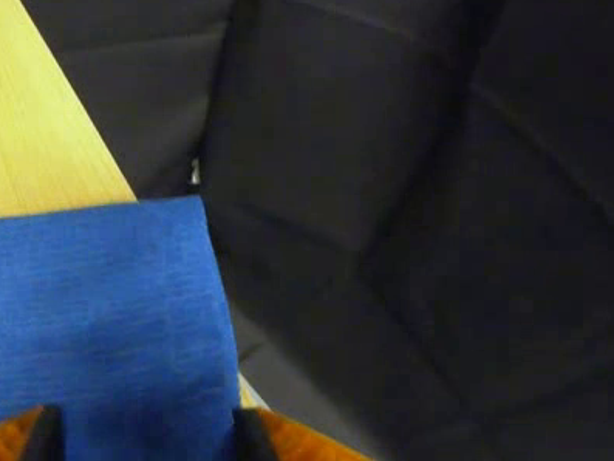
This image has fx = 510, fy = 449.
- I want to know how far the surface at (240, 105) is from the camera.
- 59.4 cm.
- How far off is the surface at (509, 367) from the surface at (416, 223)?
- 23.8 cm.
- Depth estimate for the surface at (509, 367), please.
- 57.1 cm.
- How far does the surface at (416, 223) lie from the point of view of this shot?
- 61.4 cm.
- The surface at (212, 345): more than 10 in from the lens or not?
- No.
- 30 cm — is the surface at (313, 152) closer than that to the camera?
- No.
